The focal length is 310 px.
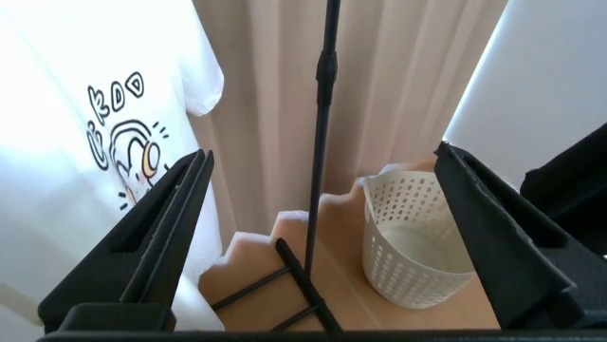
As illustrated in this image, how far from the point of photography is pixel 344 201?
136.3 centimetres

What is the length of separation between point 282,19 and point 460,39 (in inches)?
28.15

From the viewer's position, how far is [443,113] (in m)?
1.368

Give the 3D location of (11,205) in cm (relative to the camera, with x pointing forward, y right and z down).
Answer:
(20.9, -20.1, 2.2)

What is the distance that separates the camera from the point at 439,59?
109.4 cm

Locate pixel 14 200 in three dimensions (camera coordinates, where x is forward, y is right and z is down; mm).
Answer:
(213, -203, 19)

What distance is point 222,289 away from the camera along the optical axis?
104.6 cm

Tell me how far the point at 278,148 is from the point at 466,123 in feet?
3.043

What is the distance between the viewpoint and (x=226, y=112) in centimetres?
76.7

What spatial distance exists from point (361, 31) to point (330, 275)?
31.21 inches

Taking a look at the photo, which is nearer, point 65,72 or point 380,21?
point 65,72

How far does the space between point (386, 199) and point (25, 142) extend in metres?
1.010

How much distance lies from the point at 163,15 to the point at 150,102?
0.129 meters

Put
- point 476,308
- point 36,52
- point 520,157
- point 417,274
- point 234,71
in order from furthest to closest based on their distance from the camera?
point 520,157 > point 476,308 > point 417,274 > point 234,71 > point 36,52

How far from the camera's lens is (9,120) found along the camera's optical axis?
0.217 m

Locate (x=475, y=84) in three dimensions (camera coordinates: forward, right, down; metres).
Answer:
(1.301, 0.719, -0.377)

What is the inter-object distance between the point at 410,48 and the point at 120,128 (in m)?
0.878

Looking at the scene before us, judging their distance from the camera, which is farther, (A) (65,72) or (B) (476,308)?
(B) (476,308)

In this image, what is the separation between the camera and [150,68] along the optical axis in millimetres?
425

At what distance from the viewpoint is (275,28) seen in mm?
703

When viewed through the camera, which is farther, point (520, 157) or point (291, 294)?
point (520, 157)

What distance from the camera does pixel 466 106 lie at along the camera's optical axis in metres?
1.375

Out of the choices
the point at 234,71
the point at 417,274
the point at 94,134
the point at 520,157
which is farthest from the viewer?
the point at 520,157
